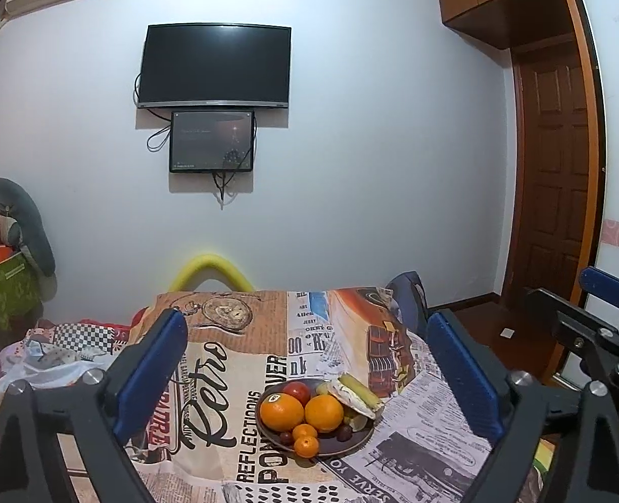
For this image, determine the depth of pixel [283, 118].
[A] 715 centimeters
[B] 419 centimeters
[C] 246 centimeters
[D] 144 centimeters
[D] 144 centimeters
If I'm looking through this camera, how far away is the wooden door at [551, 183]?
[A] 269 centimeters
[B] 96 centimeters
[C] 161 centimeters
[C] 161 centimeters
Where along the depth axis is the red tomato at [298, 390], counting from the camera?
[A] 32 centimeters
[B] 49 centimeters
[B] 49 centimeters
